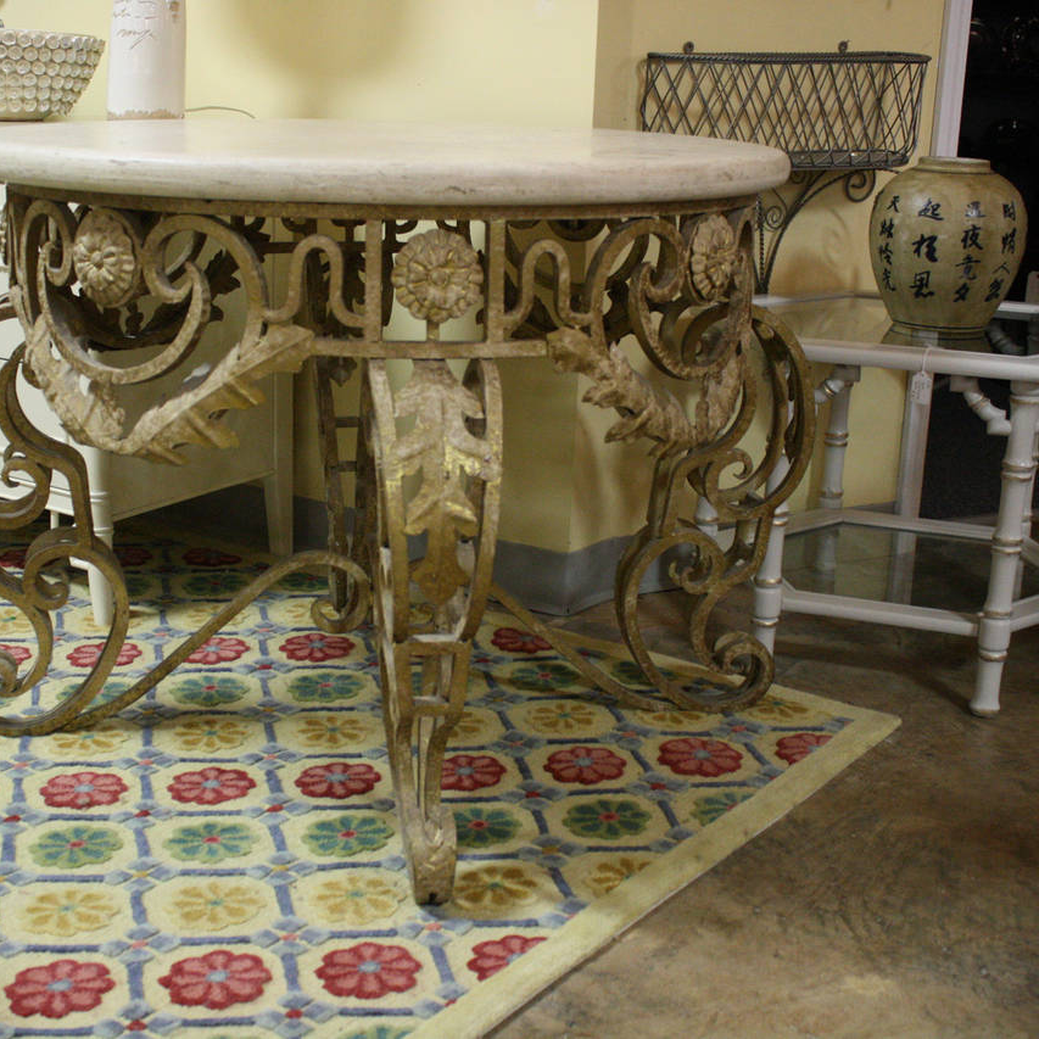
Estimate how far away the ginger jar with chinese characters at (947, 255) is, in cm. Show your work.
Endpoints: (947, 157), (947, 333)
Real size: about 27.5 cm
Apparent size = 333 - 157 = 176 px
Focal length: about 1470 px
Depth = focal length * real size / apparent size = 1470 * 27.5 / 176 = 229.7 cm
